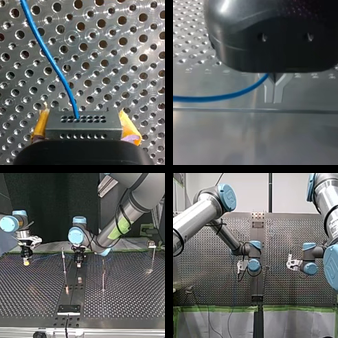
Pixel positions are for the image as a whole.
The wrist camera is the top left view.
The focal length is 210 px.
Query: What's the depth of the black connector at (x=84, y=121) in this frame, in cm? Answer in a sentence.
Result: In this image, the depth of the black connector at (x=84, y=121) is roughly 11.6 centimeters.
Query: What's the depth of point (x=27, y=38) in this frame, in cm? Answer in a sentence.
Result: In this image, the depth of point (x=27, y=38) is roughly 20.6 centimeters.
Query: What's the depth of point (x=154, y=39) in this frame, in cm? Answer in a sentence.
Result: In this image, the depth of point (x=154, y=39) is roughly 21.0 centimeters.
Query: What's the depth of point (x=129, y=38) in this frame, in cm? Answer in a sentence.
Result: In this image, the depth of point (x=129, y=38) is roughly 20.9 centimeters.
Query: What's the depth of point (x=69, y=45) in this frame, in cm? Answer in a sentence.
Result: In this image, the depth of point (x=69, y=45) is roughly 20.9 centimeters.
Query: What's the depth of point (x=138, y=46) in this frame, in cm? Answer in a sentence.
Result: In this image, the depth of point (x=138, y=46) is roughly 21.2 centimeters.
Query: From where this photo was taken, how far away is point (x=14, y=124), in cm? Answer in a sentence.
Result: From the lens, point (x=14, y=124) is about 24.0 centimeters away.
Query: Quick one: depth of point (x=153, y=113), in cm? Answer in a sentence.
Result: The distance from the camera to point (x=153, y=113) is 24.6 centimeters.
